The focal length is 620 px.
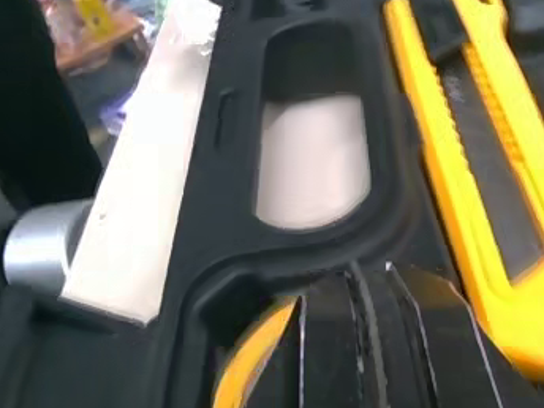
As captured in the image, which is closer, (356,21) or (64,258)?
(356,21)

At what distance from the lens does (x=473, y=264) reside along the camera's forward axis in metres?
0.118

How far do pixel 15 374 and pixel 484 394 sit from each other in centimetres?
10.3

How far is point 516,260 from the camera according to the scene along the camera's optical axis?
0.117 m

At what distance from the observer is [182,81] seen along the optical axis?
0.801ft

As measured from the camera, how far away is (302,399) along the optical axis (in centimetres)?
6.3

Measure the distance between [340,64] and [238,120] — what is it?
50 millimetres

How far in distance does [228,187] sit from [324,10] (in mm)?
80

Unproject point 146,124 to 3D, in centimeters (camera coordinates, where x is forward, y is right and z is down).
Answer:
(22.8, -4.5, -2.8)

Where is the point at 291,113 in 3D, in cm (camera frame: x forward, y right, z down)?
(20.3, 0.6, -2.9)

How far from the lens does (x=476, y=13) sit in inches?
7.03

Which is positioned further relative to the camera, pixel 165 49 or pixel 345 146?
pixel 165 49

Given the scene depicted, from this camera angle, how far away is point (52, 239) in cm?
35.7

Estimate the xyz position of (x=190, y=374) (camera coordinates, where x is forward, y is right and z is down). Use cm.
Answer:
(11.7, -1.5, 3.2)

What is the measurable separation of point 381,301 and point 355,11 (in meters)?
0.139

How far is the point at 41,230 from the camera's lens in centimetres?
36.5

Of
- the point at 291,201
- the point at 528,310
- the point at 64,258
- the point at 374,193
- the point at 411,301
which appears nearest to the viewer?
the point at 411,301

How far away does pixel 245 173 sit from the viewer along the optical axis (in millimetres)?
150

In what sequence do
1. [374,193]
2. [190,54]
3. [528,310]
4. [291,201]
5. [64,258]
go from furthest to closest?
[64,258] > [190,54] > [291,201] > [374,193] > [528,310]

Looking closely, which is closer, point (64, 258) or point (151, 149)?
point (151, 149)

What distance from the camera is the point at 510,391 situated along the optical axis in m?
0.063
